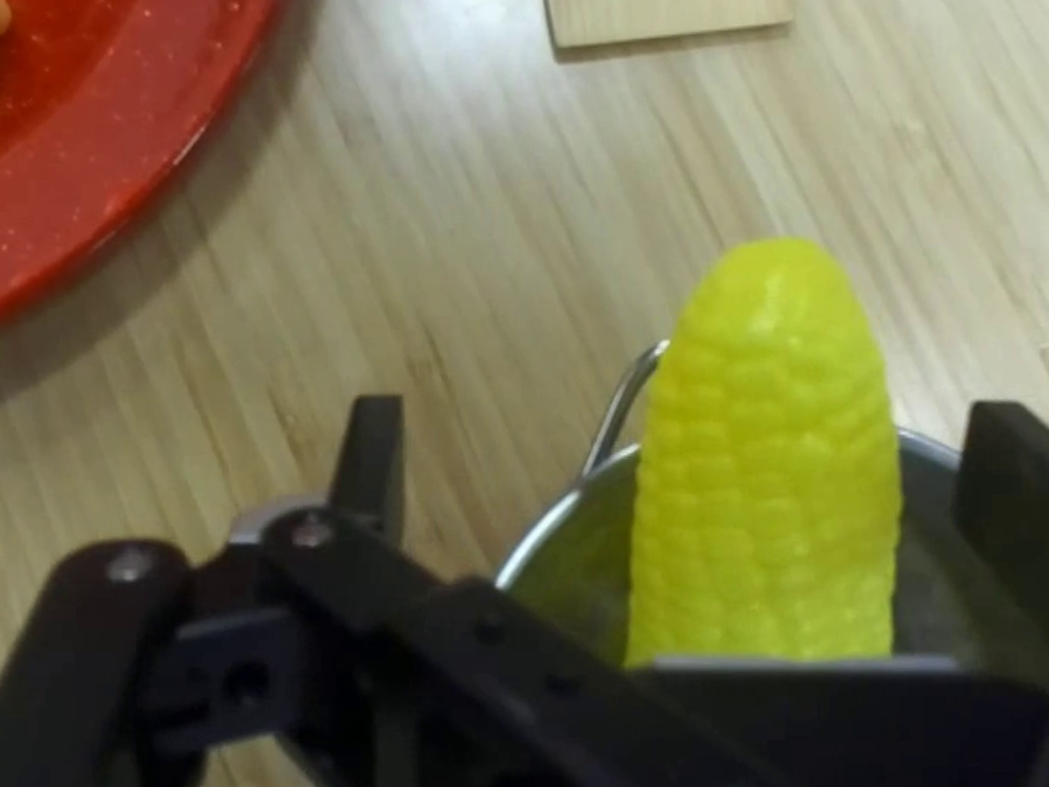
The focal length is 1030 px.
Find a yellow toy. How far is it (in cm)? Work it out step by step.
Location: (772, 458)
Opposite edges: (641, 448), (898, 461)
Size in the image = √((898 − 641)² + (461 − 448)²) = 257 px
Physical size ≈ 3.7 cm
Distance from the camera = focal length × physical size ÷ size in the image = 1030 × 3.7 ÷ 257 = 14.8 cm
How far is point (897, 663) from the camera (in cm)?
9.8
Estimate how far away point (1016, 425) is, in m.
0.146
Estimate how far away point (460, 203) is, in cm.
24.1
